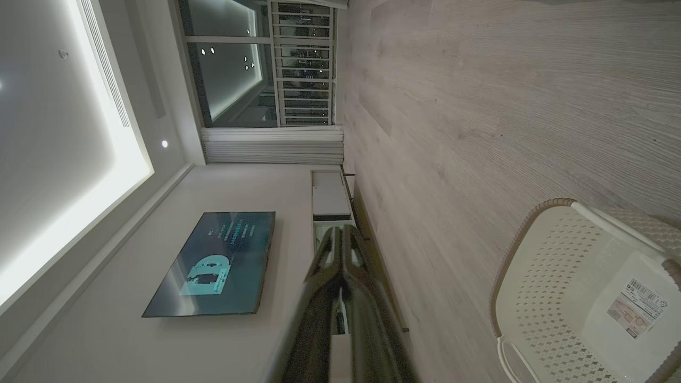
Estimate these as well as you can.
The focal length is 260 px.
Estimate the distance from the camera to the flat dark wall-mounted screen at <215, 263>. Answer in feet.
About 6.9 ft.

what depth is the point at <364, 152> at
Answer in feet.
About 8.4 ft.

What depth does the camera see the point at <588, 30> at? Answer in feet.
About 1.5 ft.

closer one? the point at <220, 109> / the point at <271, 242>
The point at <271, 242>.

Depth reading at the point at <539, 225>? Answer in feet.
About 1.4 ft.

